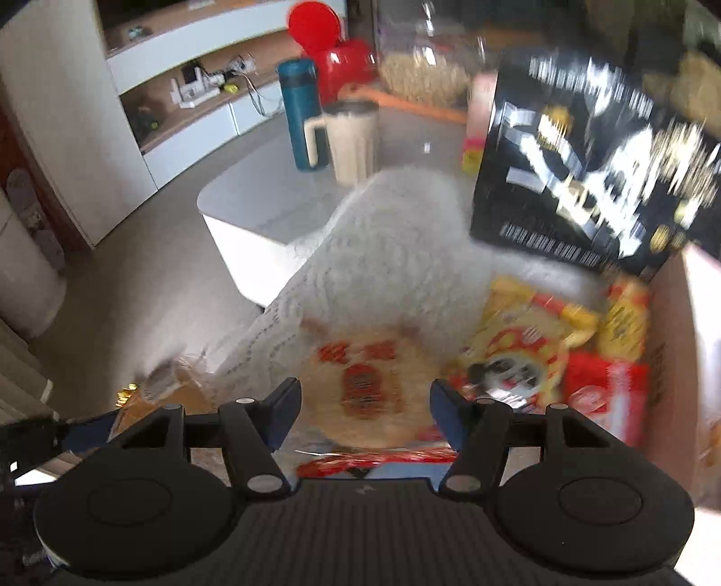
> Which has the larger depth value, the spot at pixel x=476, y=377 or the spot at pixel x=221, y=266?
Probably the spot at pixel x=221, y=266.
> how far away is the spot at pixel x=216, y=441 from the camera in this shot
About 8 cm from the camera.
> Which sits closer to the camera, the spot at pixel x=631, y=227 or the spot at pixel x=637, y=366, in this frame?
The spot at pixel x=637, y=366, I think.
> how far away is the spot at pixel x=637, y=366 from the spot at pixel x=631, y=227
Close to 11 cm.
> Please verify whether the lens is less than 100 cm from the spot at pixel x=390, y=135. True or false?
true
